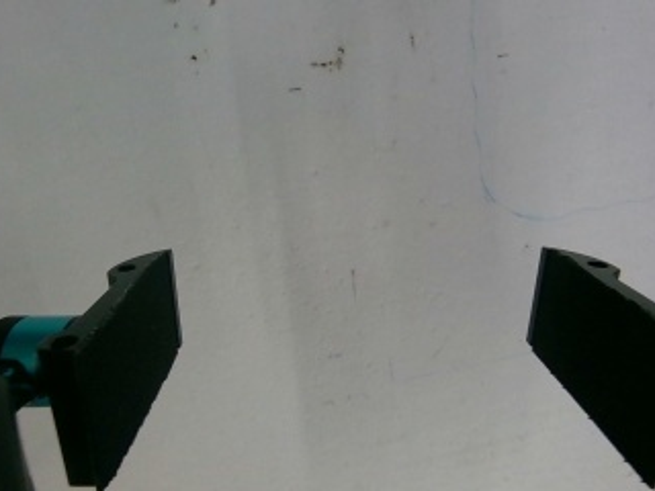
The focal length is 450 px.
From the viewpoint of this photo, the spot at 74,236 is 18 centimetres away.
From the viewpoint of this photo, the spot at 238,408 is 22 centimetres away.
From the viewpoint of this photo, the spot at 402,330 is 22 centimetres away.
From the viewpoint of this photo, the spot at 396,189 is 20 centimetres away.
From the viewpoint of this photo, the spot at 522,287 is 22 centimetres away.
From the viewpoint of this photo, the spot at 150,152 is 18 centimetres away.
